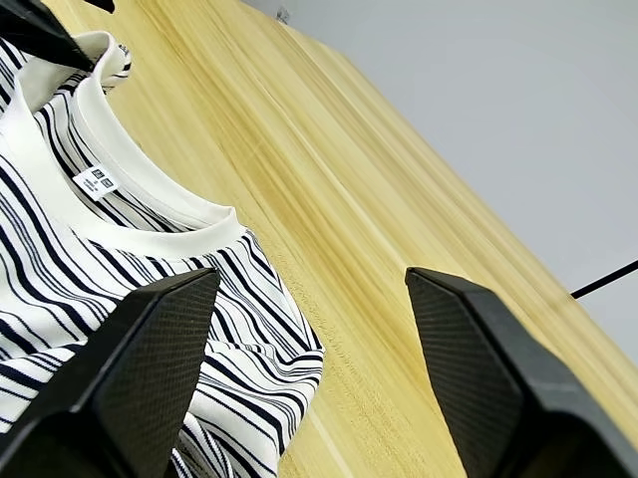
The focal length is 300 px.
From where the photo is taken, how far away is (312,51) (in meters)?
0.716

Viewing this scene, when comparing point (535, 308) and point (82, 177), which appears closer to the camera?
point (82, 177)

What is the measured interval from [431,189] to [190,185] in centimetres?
45.6

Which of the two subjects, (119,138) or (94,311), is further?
(119,138)

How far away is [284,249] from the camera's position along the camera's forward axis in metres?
0.252

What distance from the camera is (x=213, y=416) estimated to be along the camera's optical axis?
0.136m

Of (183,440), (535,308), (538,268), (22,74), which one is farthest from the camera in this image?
(538,268)

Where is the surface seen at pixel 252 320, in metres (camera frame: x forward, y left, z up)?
(0.189, 0.041, -0.039)

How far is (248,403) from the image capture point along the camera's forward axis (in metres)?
0.149

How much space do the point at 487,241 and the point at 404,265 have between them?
319 millimetres

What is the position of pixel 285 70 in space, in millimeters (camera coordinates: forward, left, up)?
(521, 55, 323)

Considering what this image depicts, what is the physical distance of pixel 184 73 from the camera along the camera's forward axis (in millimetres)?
332

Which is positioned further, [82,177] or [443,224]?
[443,224]

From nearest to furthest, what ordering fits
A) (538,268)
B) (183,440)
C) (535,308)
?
(183,440) → (535,308) → (538,268)

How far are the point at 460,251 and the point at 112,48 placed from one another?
17.81 inches

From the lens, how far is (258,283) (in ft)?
0.682

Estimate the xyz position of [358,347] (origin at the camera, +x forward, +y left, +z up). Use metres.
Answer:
(0.227, -0.030, -0.067)

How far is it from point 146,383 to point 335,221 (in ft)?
0.883

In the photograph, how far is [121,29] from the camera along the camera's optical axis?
0.313 metres

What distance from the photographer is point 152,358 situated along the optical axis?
0.065m

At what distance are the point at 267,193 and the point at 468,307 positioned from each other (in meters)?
0.244

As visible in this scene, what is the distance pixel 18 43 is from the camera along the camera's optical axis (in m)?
0.153

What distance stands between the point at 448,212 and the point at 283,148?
0.334 m
